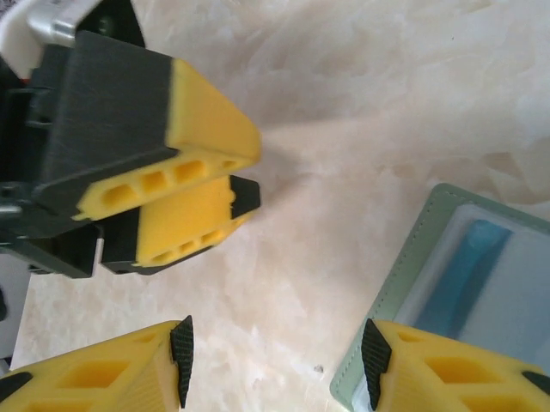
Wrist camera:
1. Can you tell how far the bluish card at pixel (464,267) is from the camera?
Roughly 13.1cm
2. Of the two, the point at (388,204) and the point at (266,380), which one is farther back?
The point at (266,380)
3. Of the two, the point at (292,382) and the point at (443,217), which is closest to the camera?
The point at (443,217)
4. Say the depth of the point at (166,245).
Roughly 15.0cm
